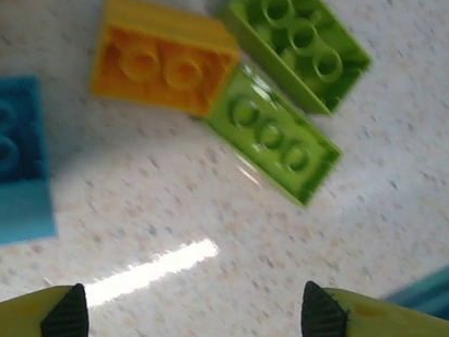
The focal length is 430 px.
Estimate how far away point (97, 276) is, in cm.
17.7
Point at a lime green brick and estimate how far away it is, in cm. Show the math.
Position in the image: (281, 22)
Opposite edges: (262, 67), (330, 9)
Size in pixels = sqrt((330 - 262)^2 + (67 - 9)^2) = 89 px
Actual size ≈ 3.6 cm
Distance from the camera = focal length * actual size / size in pixels = 430 * 3.6 / 89 = 17.4 cm
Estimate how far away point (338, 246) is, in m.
0.214
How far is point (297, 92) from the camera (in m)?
0.178
